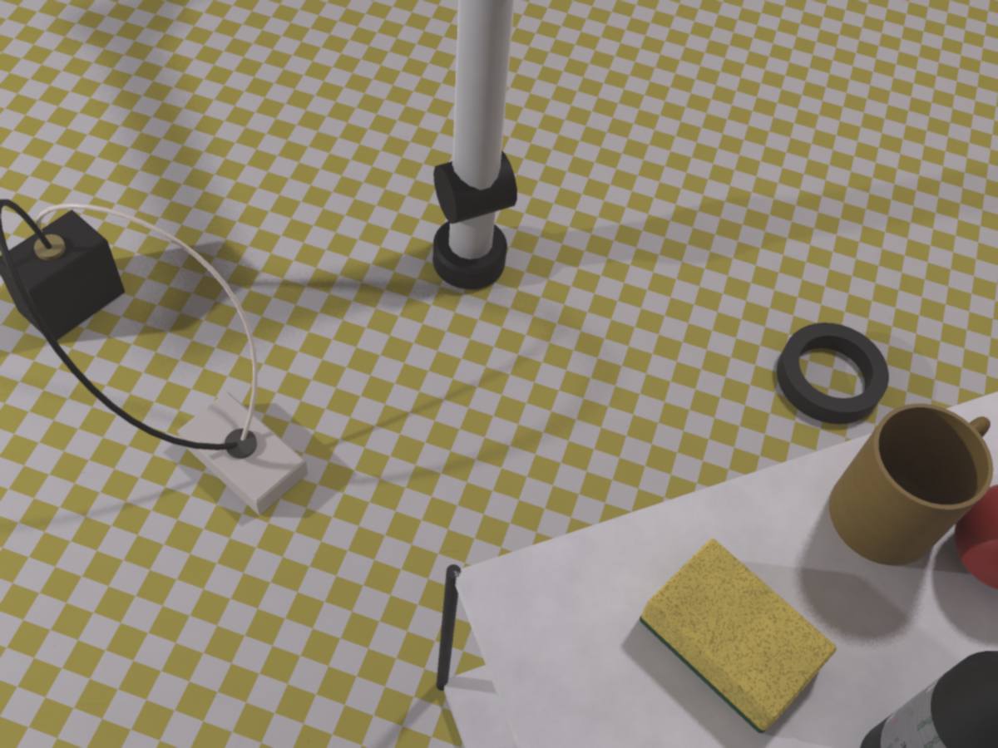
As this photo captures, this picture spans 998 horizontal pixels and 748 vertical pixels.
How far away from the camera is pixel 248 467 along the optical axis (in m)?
1.032

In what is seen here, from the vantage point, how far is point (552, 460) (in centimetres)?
109.1

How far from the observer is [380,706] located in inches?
37.49

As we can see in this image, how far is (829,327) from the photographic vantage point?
117.3 cm

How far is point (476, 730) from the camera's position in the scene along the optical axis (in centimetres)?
93.5

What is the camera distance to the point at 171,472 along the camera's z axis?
3.460 ft

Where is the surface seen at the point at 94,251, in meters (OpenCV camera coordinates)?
(-0.390, -0.118, 1.083)

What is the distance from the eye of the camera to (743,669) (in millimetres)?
699

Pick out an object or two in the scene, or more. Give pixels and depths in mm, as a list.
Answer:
- mug (923,469): 796 mm

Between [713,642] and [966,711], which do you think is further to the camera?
[713,642]

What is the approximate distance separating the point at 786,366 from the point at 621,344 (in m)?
0.168

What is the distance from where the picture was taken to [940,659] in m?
0.746

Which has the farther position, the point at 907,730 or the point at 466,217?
the point at 466,217

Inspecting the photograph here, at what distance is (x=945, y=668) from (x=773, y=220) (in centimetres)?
65.1

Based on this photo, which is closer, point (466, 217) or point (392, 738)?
point (392, 738)

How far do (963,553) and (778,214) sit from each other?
1.999 feet

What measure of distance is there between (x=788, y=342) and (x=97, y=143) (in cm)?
79.1

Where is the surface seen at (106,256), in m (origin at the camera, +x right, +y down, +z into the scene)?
(-0.384, -0.115, 1.100)
